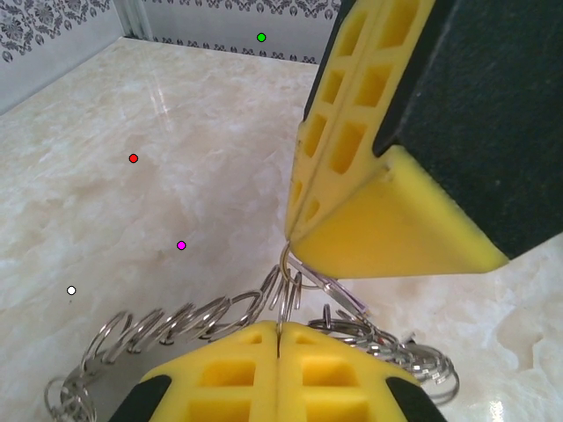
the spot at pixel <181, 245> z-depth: 31 cm
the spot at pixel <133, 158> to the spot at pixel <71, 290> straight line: 17 cm
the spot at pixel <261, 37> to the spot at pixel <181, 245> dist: 46 cm
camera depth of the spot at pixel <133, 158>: 40 cm
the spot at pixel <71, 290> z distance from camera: 29 cm
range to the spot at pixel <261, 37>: 61 cm
